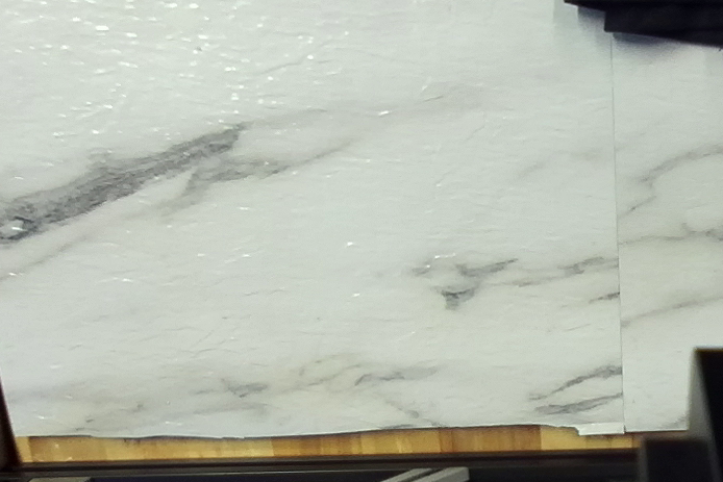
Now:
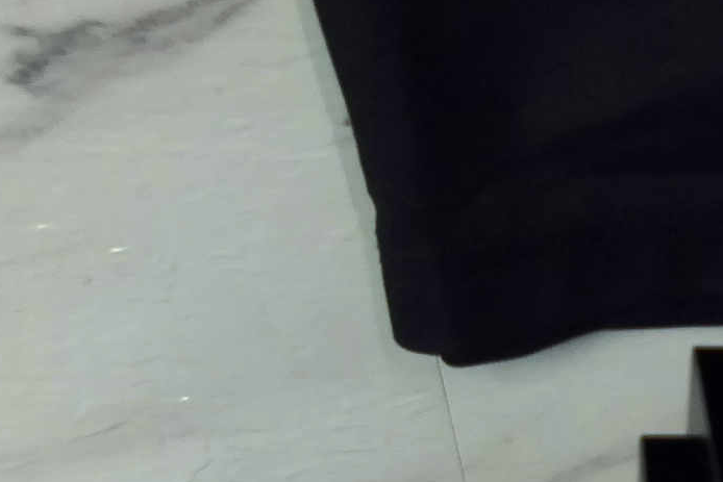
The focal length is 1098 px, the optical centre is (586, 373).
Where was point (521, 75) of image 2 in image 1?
out of view
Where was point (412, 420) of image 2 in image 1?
[593, 113]
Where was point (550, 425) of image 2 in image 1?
[666, 127]
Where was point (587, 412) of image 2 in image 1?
[686, 121]
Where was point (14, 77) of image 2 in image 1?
out of view
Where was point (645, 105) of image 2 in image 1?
out of view
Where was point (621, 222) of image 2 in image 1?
out of view
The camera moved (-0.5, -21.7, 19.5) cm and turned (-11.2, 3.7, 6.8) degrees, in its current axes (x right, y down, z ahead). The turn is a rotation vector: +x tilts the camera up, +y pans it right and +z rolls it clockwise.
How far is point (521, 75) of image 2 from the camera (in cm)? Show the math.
Same point in image 1: out of view, so can't triangulate
Estimated depth ≈ 20.8 cm
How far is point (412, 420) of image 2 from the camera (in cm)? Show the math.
Same point in image 1: (593, 113)
Lens distortion: small
Corrected for the turn = (593, 113) rotated by (11.2, -3.7, -6.8) degrees = (473, -123)
Parallax in y = -123 − 420 = -543 px
Pixels from centre = -123 − 373 = -496 px
Depth = (focal length × move down − pixels from centre × move ahead) / parallax = (1098 × (-21.7) − (-496) × 19.5) / (-543) = (-23826.6 − (-9672)) / (-543) = -14154.6 / (-543) = 26.1 cm
